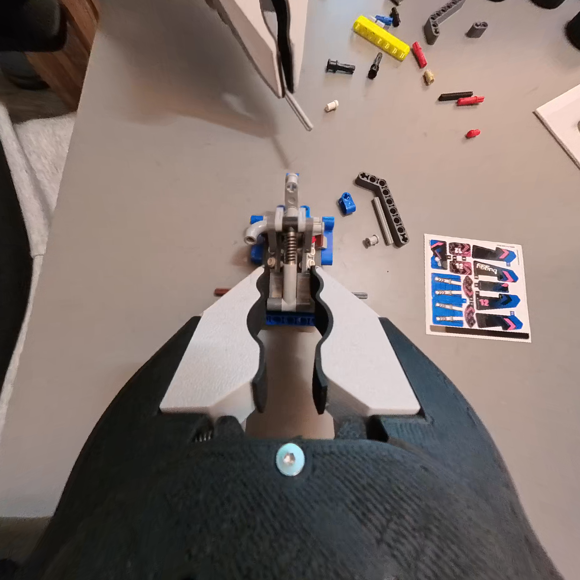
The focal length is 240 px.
| the axle at [300, 113] range from camera | 161 millimetres |
| the spot at [530, 153] z-depth | 219 millimetres |
| camera depth of the spot at [241, 156] | 191 millimetres |
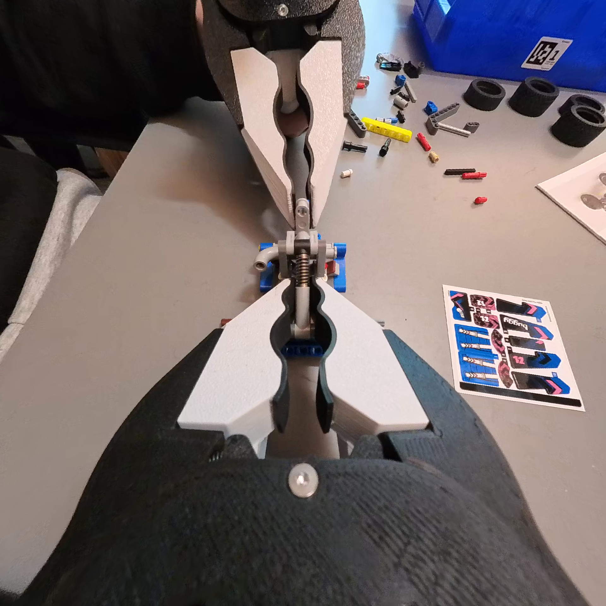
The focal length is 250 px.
| the yellow beam at [387, 129] range from camera | 264 millimetres |
| the blue bin at [508, 32] z-depth | 301 millimetres |
| camera depth of the spot at [172, 179] | 216 millimetres |
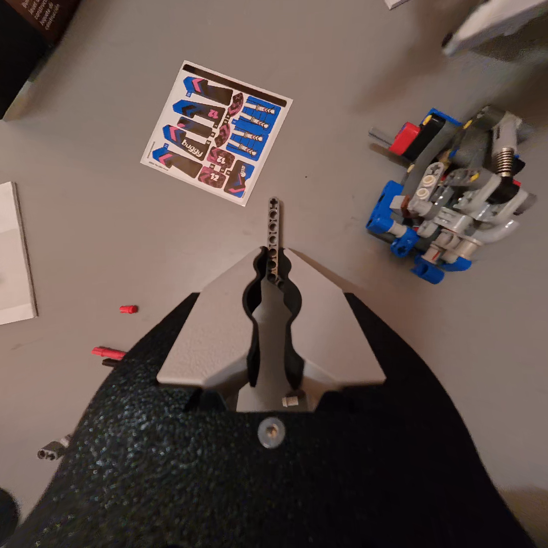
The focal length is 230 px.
| the spot at [356, 33] range from camera | 153 millimetres |
| the grey connector at [53, 447] z-depth | 160 millimetres |
| camera depth of the spot at [34, 208] | 174 millimetres |
